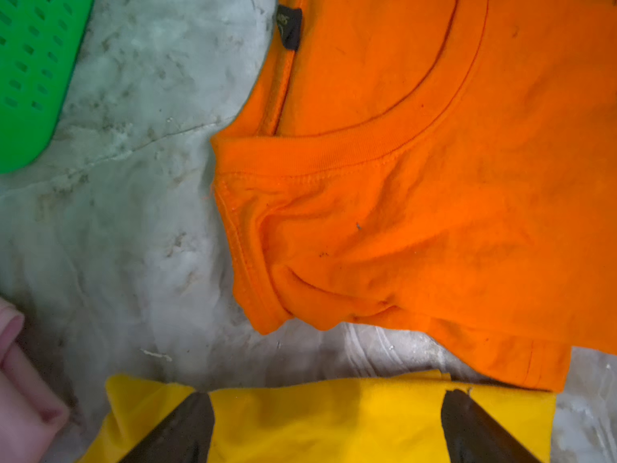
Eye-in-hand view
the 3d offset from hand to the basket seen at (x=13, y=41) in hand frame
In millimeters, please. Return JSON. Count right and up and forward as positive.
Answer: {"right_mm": -131, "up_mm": 110, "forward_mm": 75}
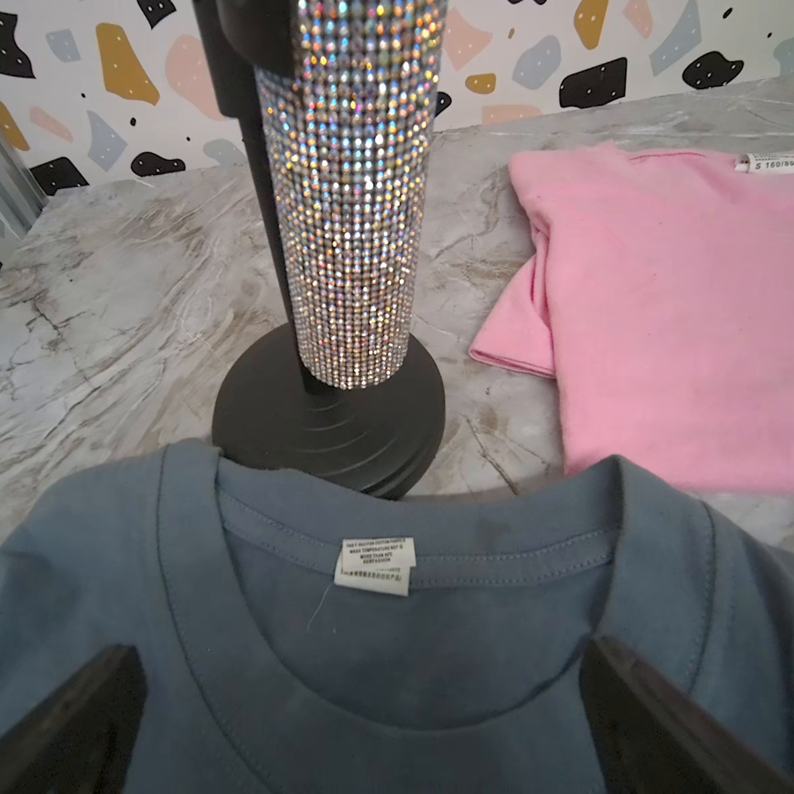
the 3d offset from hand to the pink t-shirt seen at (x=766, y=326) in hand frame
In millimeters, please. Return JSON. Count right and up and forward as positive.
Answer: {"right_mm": 178, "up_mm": 27, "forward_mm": 129}
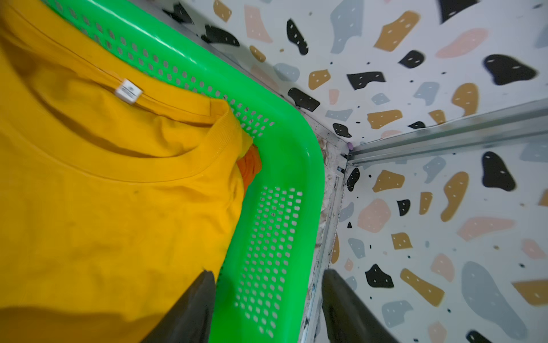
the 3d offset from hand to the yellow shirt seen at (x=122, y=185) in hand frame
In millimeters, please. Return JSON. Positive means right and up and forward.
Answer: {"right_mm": -122, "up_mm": 8, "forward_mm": 72}
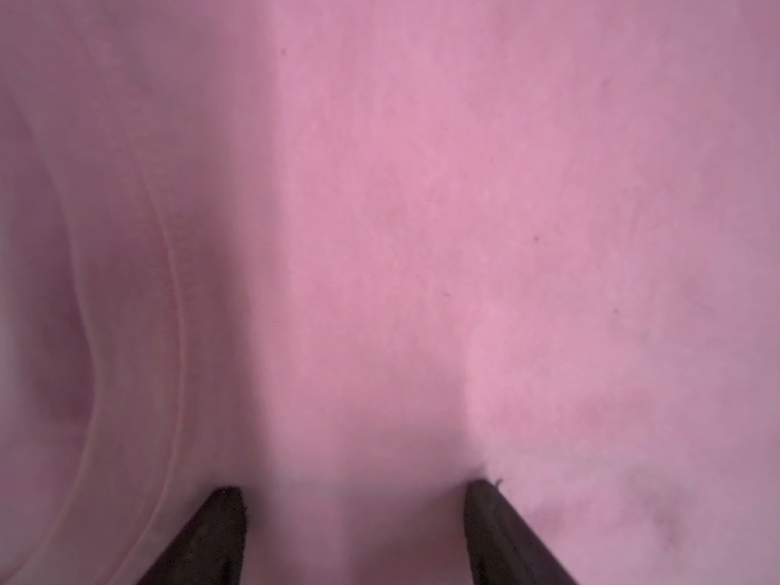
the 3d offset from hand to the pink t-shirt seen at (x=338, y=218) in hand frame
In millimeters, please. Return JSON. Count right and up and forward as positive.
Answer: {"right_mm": -4, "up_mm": 63, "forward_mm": 14}
